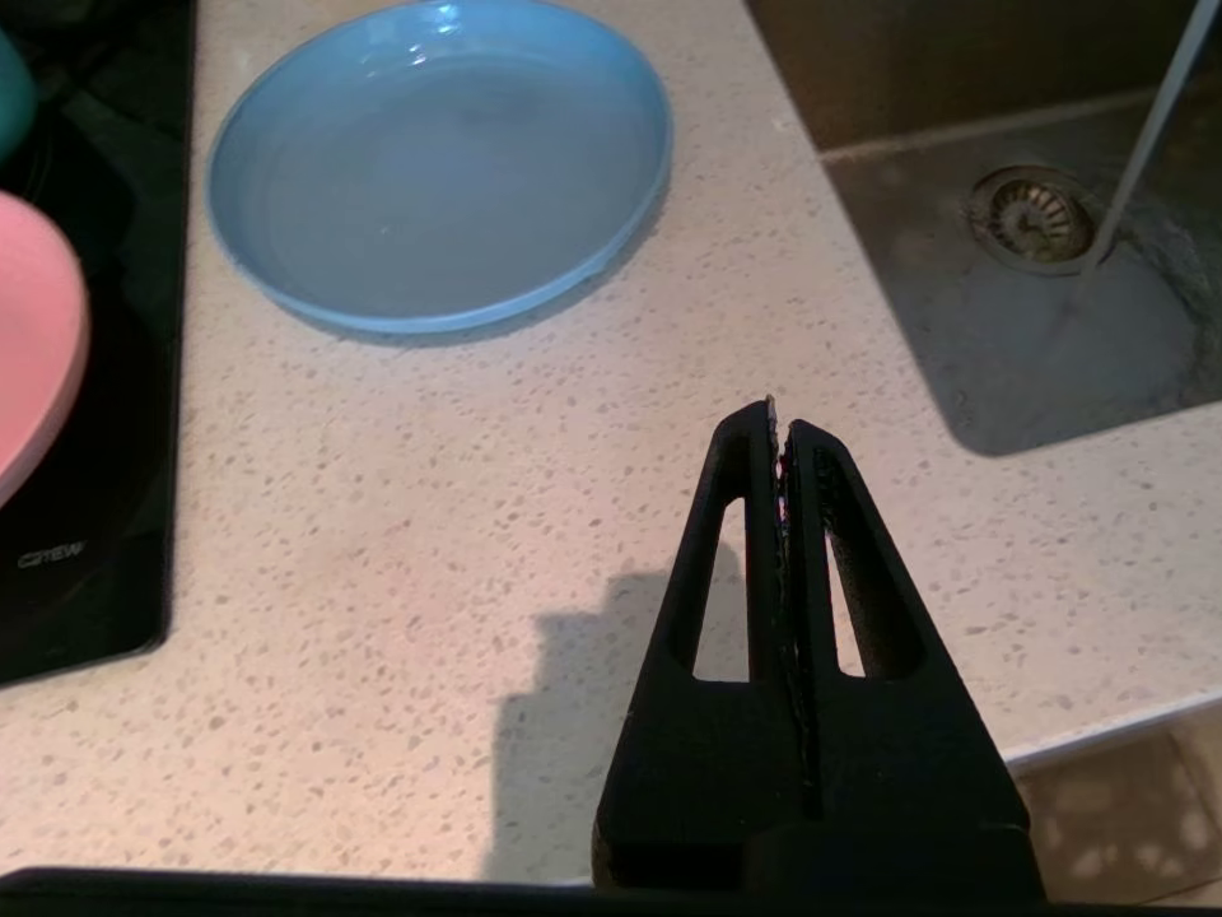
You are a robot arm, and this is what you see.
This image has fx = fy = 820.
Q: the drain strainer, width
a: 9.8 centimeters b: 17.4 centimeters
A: a
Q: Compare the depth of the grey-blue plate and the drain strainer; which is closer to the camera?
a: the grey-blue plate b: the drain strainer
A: a
